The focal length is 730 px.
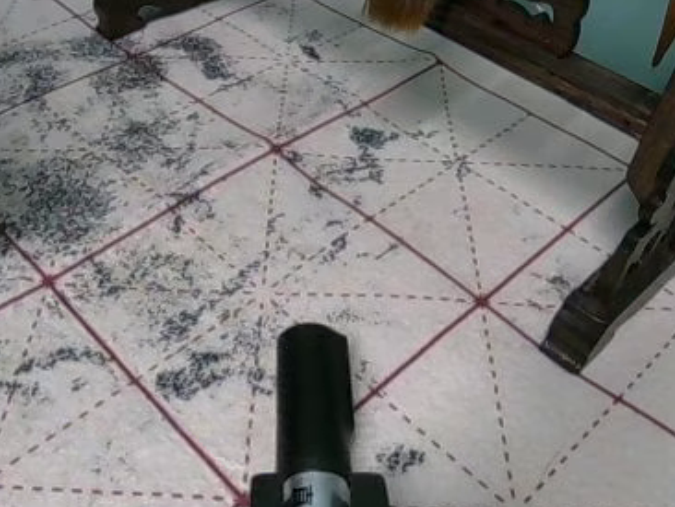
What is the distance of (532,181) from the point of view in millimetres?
281

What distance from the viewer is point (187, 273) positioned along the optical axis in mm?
238

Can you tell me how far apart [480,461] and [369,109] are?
0.162 meters

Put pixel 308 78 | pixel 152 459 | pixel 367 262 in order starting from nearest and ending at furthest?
pixel 152 459, pixel 367 262, pixel 308 78

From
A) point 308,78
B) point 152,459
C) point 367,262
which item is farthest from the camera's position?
point 308,78

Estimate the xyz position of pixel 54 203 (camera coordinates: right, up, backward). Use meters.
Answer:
(-0.103, 0.018, -0.258)

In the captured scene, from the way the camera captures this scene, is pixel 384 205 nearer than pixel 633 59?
Yes

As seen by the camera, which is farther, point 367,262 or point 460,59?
point 460,59

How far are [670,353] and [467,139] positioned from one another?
0.115 metres

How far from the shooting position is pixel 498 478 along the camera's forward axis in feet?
0.642

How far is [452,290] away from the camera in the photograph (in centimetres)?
24.0

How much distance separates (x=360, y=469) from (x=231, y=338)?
57 mm

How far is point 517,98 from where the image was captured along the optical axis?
0.319 m

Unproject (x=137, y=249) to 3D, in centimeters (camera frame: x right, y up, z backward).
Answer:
(-6.9, 0.1, -24.4)

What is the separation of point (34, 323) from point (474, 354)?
0.447 feet

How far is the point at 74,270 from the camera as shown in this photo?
0.776ft

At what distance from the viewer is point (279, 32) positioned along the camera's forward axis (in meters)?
0.348

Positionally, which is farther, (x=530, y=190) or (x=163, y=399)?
(x=530, y=190)

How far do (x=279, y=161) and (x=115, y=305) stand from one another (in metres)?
0.089

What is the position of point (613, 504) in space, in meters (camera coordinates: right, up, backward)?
(0.071, -0.065, -0.192)

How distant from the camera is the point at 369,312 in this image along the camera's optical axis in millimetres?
232

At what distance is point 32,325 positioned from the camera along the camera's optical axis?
22.0 cm

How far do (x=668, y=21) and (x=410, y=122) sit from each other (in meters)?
0.125
